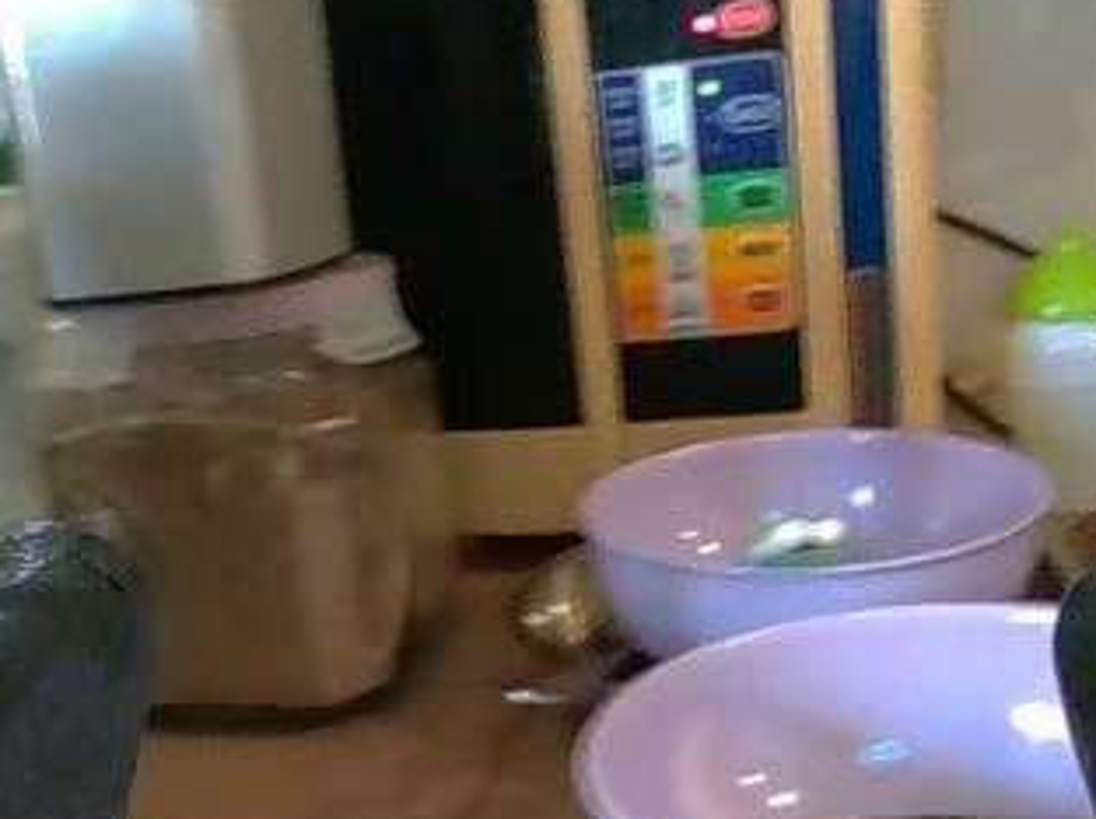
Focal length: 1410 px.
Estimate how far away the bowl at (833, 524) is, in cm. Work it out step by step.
True size ≈ 14.2 cm
Edges: (596, 565), (1048, 488)
Size in the image = √((1048 - 596)² + (565 - 488)²) = 459 px
Distance = focal length × true size / size in the image = 1410 × 14.2 / 459 = 43.6 cm
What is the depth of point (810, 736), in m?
0.333
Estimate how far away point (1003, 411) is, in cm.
64.1
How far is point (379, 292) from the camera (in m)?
0.466
